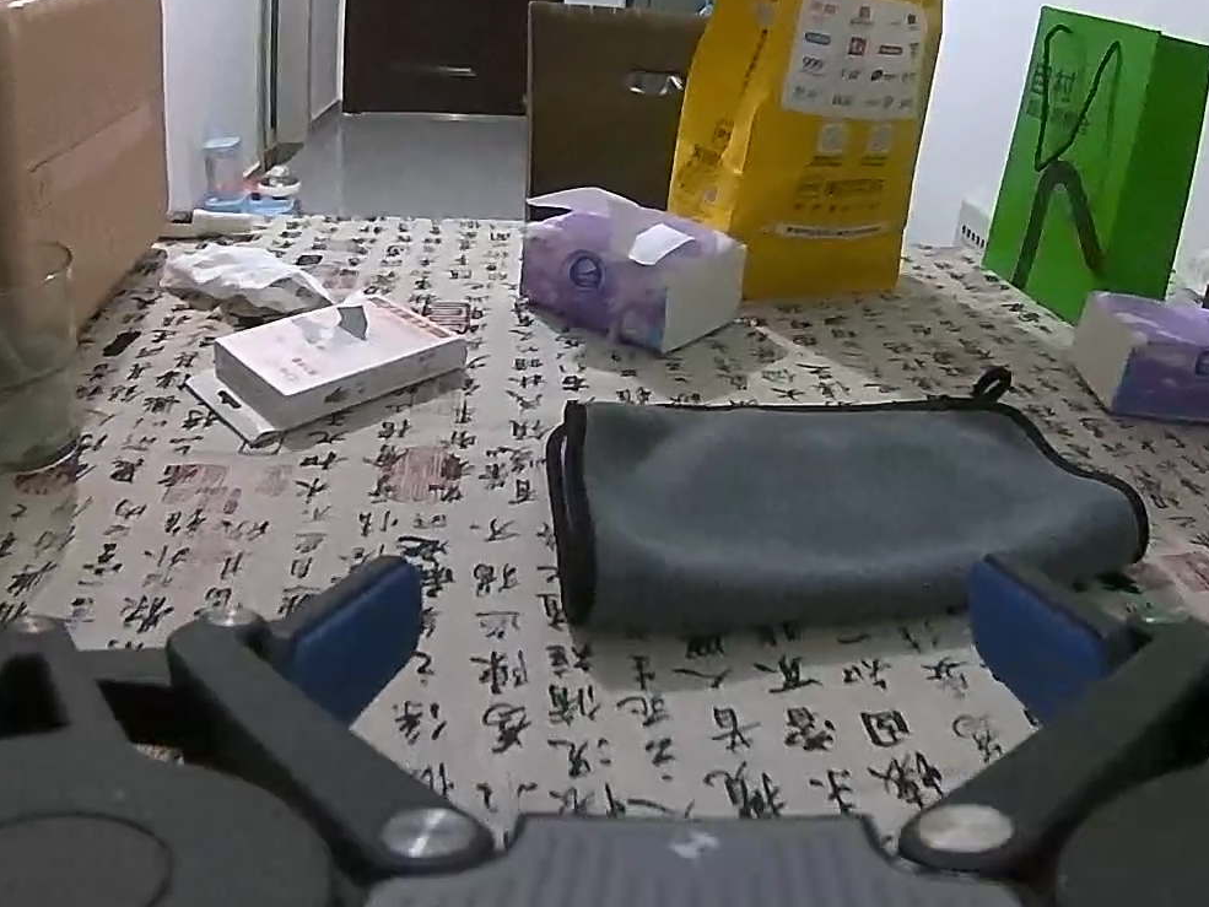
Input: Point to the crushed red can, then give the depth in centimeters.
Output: I can't spot any crushed red can.
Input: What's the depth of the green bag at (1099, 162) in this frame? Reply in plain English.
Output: Measured from the camera, the green bag at (1099, 162) is 73.4 centimeters away.
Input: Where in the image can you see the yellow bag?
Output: (816, 138)
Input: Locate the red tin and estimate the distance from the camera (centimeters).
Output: This image doesn't seem to have a red tin in it.
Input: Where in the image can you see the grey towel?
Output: (816, 506)
